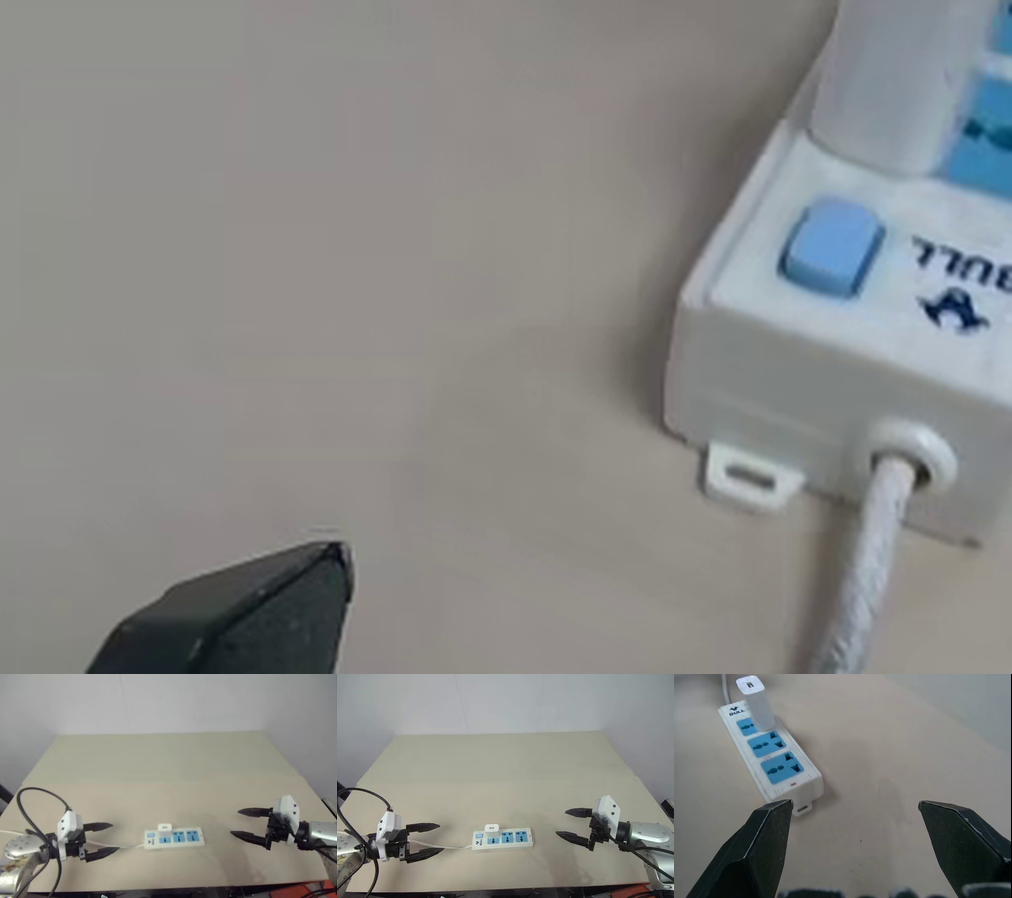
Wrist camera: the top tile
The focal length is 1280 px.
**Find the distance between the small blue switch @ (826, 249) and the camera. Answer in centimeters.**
18.0 cm

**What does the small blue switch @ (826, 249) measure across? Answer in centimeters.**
1.1 cm

